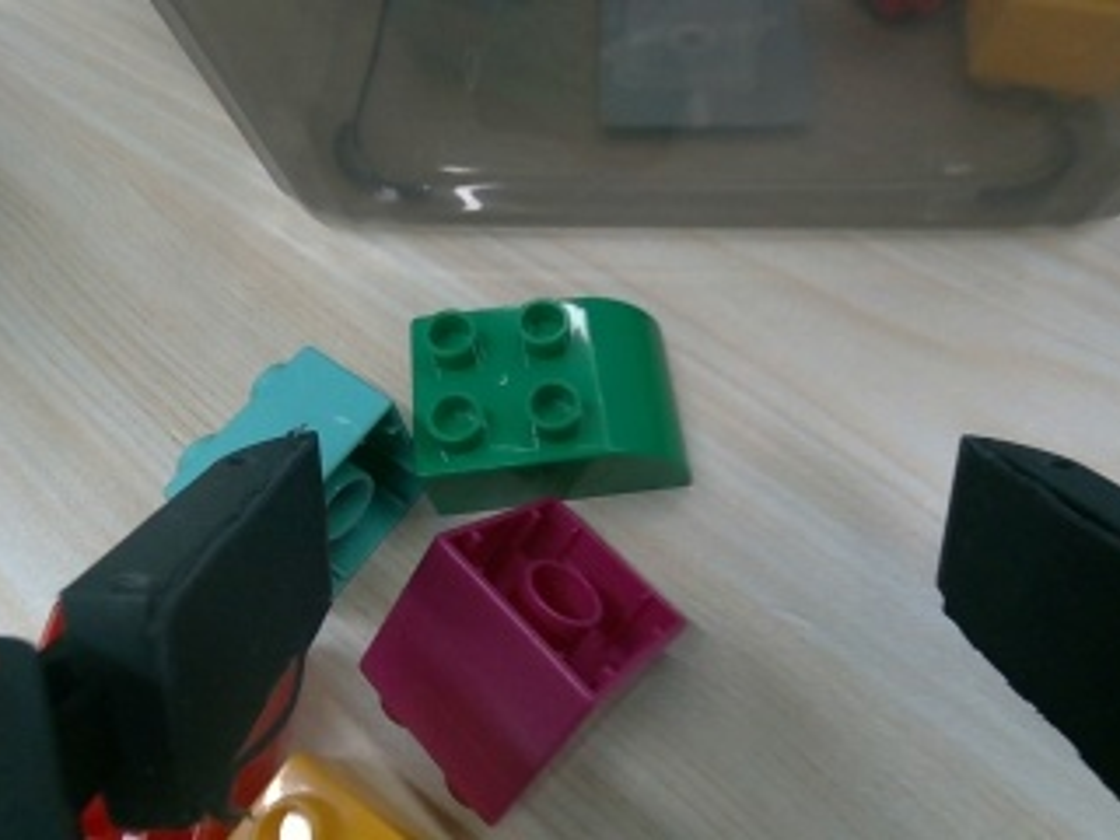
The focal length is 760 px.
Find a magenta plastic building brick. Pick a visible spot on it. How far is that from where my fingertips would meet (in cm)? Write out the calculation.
Where the fingertips would meet: pixel (626, 463), depth ≈ 11.2 cm
Magenta plastic building brick: pixel (526, 624), depth ≈ 10.2 cm
Forward = object depth - fingertip depth = 10.2 - 11.2 = -1.0 cm
Right of the fingertips ≈ -1.4 cm
Down from the fingertips ≈ 2.1 cm
Total distance = √(forward² + right² + down²) = √((-1.0)² + (-1.4)² + 2.1²) = 2.7 cm
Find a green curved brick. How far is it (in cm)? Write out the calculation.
Location: (544, 397)
Edge pixels: (532, 301), (556, 496)
Size in pixels = √((556 - 532)² + (496 - 301)²) = 196 px
Physical size ≈ 3.5 cm
Depth = focal length · physical size / size in pixels = 760 · 3.5 / 196 = 13.6 cm
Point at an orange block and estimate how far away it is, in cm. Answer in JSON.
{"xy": [1069, 47], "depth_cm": 12.1}
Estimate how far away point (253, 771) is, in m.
0.10
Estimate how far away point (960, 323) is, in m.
0.16
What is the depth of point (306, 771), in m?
0.10
